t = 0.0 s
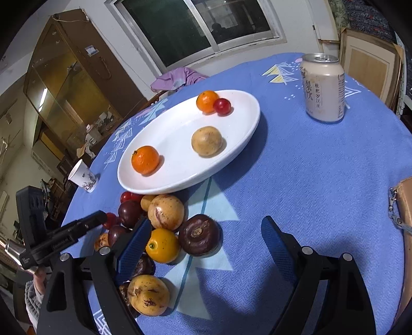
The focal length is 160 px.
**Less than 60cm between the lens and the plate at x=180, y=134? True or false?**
True.

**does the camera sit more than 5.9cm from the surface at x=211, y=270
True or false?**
True.

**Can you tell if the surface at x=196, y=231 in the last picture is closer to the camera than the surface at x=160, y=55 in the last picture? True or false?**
True.

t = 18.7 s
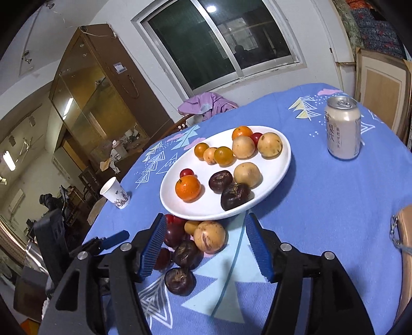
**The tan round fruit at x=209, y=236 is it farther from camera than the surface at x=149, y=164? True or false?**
False.

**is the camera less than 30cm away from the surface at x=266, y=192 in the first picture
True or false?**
True.

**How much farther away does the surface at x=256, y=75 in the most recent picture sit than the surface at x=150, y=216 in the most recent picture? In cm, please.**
Behind the surface at x=150, y=216 in the most recent picture, at a greater camera distance, sits the surface at x=256, y=75 in the most recent picture, by 77.2cm.

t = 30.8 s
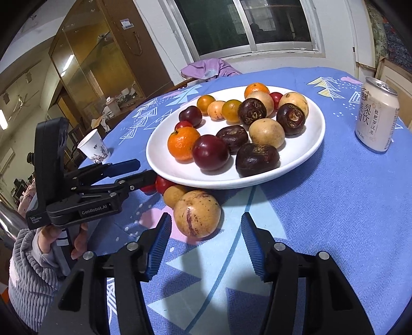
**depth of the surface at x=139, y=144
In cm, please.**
The distance from the camera to the surface at x=139, y=144 is 34.3cm.

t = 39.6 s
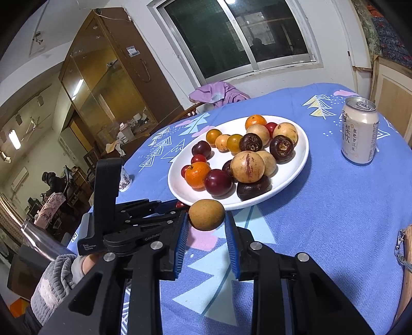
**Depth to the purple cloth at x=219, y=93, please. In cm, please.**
Seen from the camera, the purple cloth at x=219, y=93 lies at a depth of 101.1cm.

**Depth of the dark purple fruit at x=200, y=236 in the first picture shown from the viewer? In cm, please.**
The z-distance from the camera to the dark purple fruit at x=200, y=236 in the first picture shown is 13.8cm.

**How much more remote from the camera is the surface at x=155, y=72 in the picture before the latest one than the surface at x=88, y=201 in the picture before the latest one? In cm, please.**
Along the optical axis, the surface at x=155, y=72 in the picture before the latest one is offset behind the surface at x=88, y=201 in the picture before the latest one by 101.1cm.

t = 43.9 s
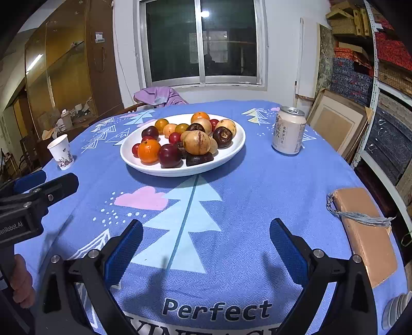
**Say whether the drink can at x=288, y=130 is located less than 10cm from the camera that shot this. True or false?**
False.

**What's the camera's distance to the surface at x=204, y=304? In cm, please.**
The surface at x=204, y=304 sits 11.2cm from the camera.

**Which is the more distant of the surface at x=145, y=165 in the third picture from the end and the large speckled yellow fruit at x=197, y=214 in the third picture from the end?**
Seen from the camera, of the surface at x=145, y=165 in the third picture from the end and the large speckled yellow fruit at x=197, y=214 in the third picture from the end the further one is the surface at x=145, y=165 in the third picture from the end.

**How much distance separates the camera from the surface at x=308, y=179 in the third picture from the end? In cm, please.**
In camera coordinates, the surface at x=308, y=179 in the third picture from the end has a depth of 14.3cm.

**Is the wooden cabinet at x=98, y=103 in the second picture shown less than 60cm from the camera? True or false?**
False.

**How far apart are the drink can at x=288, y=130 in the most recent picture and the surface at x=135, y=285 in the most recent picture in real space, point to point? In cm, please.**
The Euclidean distance from the drink can at x=288, y=130 in the most recent picture to the surface at x=135, y=285 in the most recent picture measures 33.7cm.

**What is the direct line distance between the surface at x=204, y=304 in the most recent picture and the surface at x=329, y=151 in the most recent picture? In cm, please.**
distance from the surface at x=204, y=304 in the most recent picture to the surface at x=329, y=151 in the most recent picture is roughly 38.7cm

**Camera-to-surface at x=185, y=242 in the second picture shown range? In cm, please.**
The picture puts the surface at x=185, y=242 in the second picture shown at a depth of 21.1cm.

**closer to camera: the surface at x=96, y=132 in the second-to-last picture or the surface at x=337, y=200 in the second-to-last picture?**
Comparing the surface at x=96, y=132 in the second-to-last picture and the surface at x=337, y=200 in the second-to-last picture, the smaller distance from the camera belongs to the surface at x=337, y=200 in the second-to-last picture.

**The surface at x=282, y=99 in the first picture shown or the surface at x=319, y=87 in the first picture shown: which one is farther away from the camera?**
Comparing how far the surface at x=282, y=99 in the first picture shown and the surface at x=319, y=87 in the first picture shown are from the camera, the farther is the surface at x=282, y=99 in the first picture shown.

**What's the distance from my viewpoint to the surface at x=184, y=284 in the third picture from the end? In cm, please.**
Measured from the camera, the surface at x=184, y=284 in the third picture from the end is 11.7cm away.

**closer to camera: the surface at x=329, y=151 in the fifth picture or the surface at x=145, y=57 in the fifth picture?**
Checking the surface at x=329, y=151 in the fifth picture against the surface at x=145, y=57 in the fifth picture, the one with less depth is the surface at x=329, y=151 in the fifth picture.

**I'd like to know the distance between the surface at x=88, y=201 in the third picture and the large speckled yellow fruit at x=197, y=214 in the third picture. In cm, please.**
The direct distance between the surface at x=88, y=201 in the third picture and the large speckled yellow fruit at x=197, y=214 in the third picture works out to 10.2cm.

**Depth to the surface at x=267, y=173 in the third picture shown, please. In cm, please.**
The picture puts the surface at x=267, y=173 in the third picture shown at a depth of 11.7cm.

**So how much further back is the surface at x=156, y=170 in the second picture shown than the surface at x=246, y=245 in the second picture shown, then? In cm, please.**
The depth gap between the surface at x=246, y=245 in the second picture shown and the farther surface at x=156, y=170 in the second picture shown is 32.4cm.

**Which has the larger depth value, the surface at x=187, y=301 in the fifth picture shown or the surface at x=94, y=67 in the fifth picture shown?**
Out of the surface at x=187, y=301 in the fifth picture shown and the surface at x=94, y=67 in the fifth picture shown, the one further from the camera is the surface at x=94, y=67 in the fifth picture shown.

